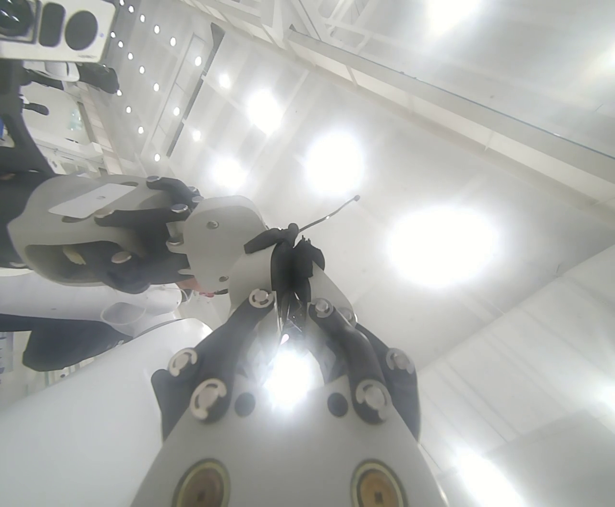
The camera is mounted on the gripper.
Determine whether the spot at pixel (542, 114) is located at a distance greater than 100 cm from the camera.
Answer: Yes
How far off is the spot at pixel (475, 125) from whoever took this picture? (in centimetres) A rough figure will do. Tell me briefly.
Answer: The depth of the spot at pixel (475, 125) is 174 cm.
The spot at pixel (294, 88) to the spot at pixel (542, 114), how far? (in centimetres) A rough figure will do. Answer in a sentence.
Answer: A string stretched from the spot at pixel (294, 88) to the spot at pixel (542, 114) would measure 297 cm.
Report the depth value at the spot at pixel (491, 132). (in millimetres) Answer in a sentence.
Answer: The z-distance from the camera to the spot at pixel (491, 132) is 1709 mm.
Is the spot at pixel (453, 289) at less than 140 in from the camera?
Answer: Yes
